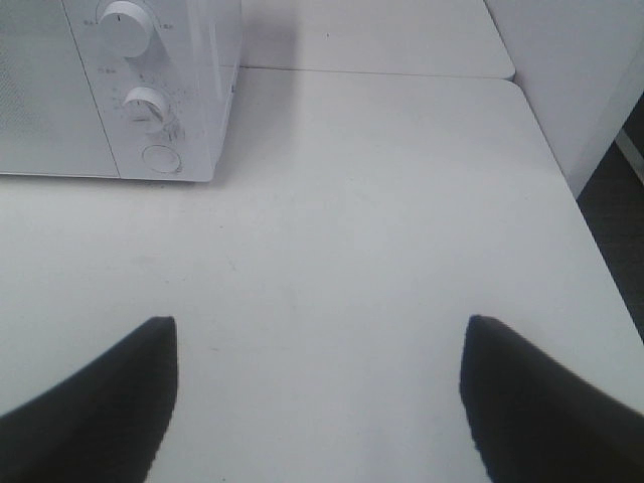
to line up with the gripper, the round button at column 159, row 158 should go in the frame to the right.
The gripper lines up with the numbered dial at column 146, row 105 by moving to the left.
As viewed by the camera, the microwave at column 117, row 90 sits, relative to the gripper fingers, on the left.
